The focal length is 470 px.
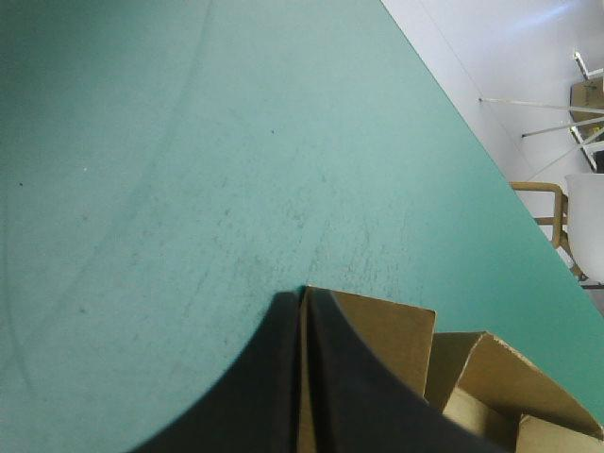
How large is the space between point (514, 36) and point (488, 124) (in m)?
0.788

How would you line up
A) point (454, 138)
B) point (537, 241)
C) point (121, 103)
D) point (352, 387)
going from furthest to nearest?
point (537, 241) → point (454, 138) → point (121, 103) → point (352, 387)

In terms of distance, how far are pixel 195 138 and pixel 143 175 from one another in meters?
0.050

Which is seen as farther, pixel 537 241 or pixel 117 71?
pixel 537 241

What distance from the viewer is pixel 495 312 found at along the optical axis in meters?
0.604

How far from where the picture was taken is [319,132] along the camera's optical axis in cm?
42.2

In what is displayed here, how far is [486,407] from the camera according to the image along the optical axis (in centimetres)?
52.4

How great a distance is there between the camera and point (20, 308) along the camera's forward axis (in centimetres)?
24.0

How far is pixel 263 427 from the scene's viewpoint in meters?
0.063

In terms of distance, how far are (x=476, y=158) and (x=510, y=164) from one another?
6.578 ft

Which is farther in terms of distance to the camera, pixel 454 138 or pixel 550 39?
pixel 550 39

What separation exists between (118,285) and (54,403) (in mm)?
67

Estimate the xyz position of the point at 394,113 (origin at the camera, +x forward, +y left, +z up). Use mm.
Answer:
(515, -106, 99)

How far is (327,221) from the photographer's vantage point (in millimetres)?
410

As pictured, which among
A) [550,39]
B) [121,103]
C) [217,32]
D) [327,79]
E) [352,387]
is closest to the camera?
[352,387]

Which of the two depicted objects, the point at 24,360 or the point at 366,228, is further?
the point at 366,228

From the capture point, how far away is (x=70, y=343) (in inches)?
10.00

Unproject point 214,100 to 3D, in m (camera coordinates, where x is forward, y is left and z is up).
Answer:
(0.347, 0.062, 0.076)

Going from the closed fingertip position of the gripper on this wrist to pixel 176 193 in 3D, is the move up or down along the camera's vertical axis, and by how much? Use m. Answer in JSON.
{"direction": "up", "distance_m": 0.038}

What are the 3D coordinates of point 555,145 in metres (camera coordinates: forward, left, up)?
(2.962, -1.614, 0.362)

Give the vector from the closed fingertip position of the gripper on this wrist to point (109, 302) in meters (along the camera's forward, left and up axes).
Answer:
(0.151, 0.110, -0.026)

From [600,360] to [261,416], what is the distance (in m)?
1.002

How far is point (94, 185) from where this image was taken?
27.6 centimetres

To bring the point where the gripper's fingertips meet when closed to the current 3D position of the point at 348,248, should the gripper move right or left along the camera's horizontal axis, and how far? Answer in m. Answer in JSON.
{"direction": "right", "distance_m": 0.044}

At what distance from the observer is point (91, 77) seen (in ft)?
0.935

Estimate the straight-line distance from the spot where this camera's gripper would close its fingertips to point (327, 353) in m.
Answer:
0.035

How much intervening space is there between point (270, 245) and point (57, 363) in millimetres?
163
